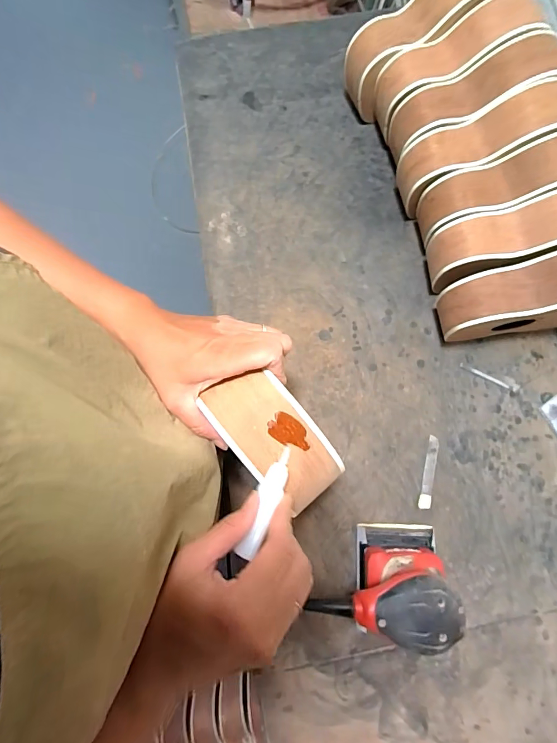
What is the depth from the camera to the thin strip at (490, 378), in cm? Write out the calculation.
Opposite edges: (459, 367), (521, 390)
Actual span across the view ≈ 9.8 cm
Span in pixels = √((521 − 459)² + (390 − 367)²) = 66 px
Focal length ≈ 390 px
Distance from the camera = focal length × actual span / span in pixels = 390 × 9.8 / 66 = 57.9 cm
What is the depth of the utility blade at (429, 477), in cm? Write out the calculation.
Opposite edges: (435, 437), (423, 510)
Actual span across the view ≈ 10.6 cm
Span in pixels = √((435 − 423)² + (510 − 437)²) = 74 px
Distance from the camera = focal length × actual span / span in pixels = 390 × 10.6 / 74 = 55.9 cm
